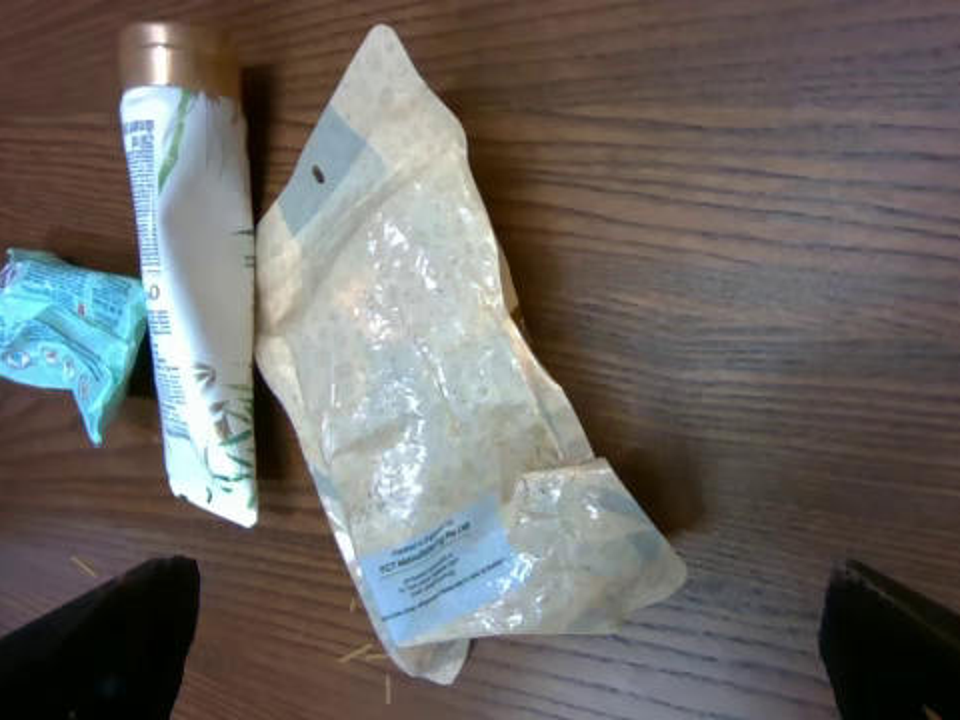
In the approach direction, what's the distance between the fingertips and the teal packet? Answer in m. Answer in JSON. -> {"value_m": 0.233}
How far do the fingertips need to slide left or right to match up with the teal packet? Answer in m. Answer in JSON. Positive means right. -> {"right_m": -0.227}
